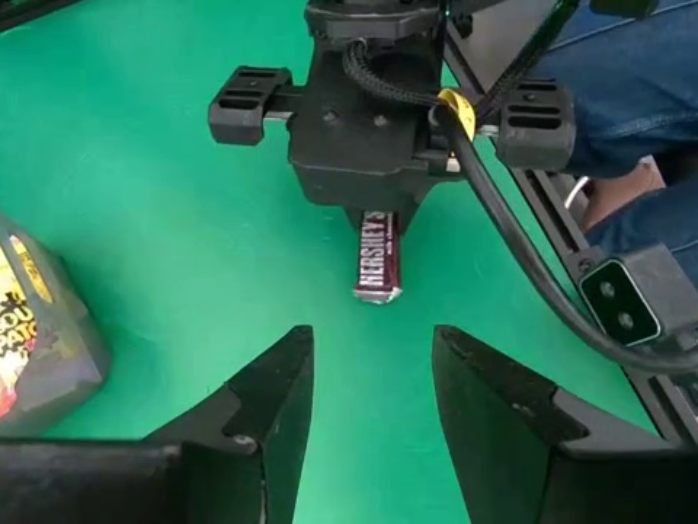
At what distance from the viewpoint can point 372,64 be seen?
211mm

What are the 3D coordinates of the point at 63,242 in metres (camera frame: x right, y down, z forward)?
(-0.212, -0.015, 0.332)

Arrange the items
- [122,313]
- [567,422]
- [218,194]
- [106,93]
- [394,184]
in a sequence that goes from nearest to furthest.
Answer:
[567,422] → [394,184] → [122,313] → [218,194] → [106,93]

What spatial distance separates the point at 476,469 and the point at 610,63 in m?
0.498

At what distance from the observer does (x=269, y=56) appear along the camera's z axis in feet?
1.236

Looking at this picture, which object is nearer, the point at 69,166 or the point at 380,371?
the point at 380,371

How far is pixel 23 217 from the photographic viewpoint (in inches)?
13.46

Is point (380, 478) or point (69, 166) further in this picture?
point (69, 166)

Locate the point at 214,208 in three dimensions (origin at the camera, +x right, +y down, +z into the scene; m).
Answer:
(-0.097, -0.038, 0.332)

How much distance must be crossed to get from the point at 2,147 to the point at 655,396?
0.495 meters

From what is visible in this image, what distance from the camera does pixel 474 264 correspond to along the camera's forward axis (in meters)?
0.304

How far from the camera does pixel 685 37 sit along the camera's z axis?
1.456ft

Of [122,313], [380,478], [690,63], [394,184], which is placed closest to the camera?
[394,184]

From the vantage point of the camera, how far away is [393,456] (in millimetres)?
268

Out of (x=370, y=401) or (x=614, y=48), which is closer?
(x=370, y=401)

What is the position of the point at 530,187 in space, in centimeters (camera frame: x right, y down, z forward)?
(11.8, -4.9, 31.8)

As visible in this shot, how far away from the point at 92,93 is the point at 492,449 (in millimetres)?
421

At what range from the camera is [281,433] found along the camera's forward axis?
2.69 inches

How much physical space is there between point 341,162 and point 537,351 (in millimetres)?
173

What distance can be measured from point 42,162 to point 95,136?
47 mm

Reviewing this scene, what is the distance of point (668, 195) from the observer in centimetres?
44.5

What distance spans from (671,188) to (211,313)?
0.425m

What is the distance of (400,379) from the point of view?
11.13 inches
